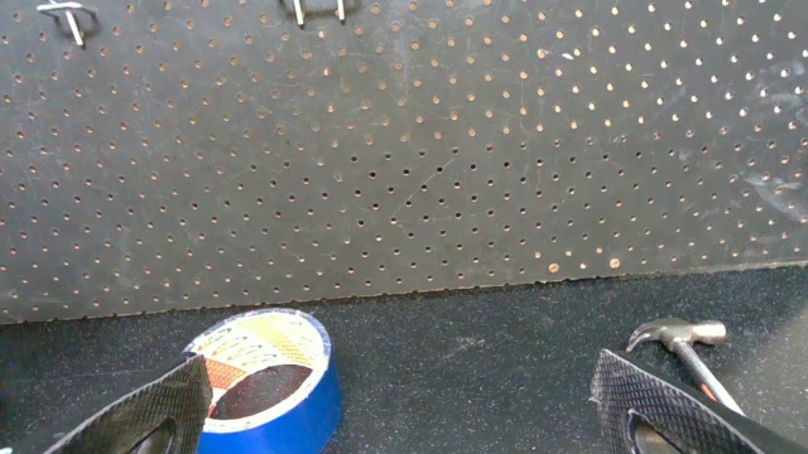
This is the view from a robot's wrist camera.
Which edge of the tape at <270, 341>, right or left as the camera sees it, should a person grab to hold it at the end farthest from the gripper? Left
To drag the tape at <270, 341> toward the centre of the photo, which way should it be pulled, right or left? Right
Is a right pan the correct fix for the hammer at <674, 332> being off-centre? Yes
